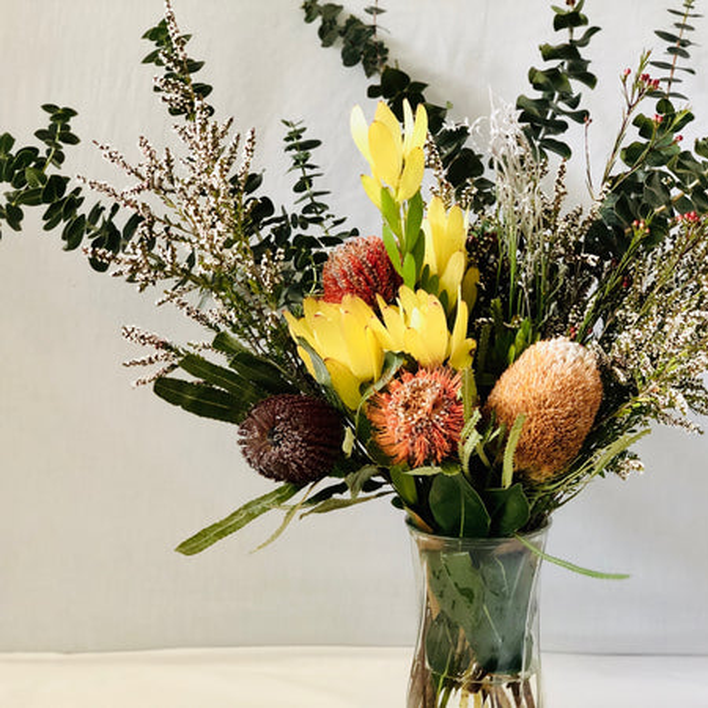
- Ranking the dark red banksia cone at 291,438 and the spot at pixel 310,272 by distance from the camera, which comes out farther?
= spot at pixel 310,272
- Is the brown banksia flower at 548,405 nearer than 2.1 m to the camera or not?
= Yes.
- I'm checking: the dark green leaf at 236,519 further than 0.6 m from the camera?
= Yes.
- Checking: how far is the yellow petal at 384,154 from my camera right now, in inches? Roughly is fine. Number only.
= 42
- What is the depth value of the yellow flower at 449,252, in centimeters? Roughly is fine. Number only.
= 110
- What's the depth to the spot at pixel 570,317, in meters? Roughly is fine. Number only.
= 1.12
